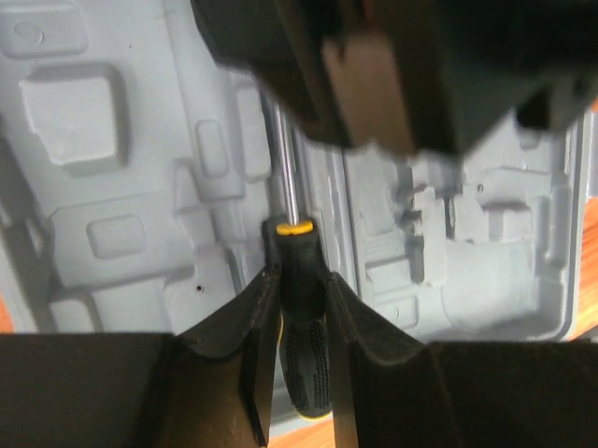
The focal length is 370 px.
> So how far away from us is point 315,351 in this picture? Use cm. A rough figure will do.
14
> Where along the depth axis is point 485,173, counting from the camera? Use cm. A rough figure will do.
17
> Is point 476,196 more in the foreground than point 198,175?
No.
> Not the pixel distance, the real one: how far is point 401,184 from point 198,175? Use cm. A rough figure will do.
9
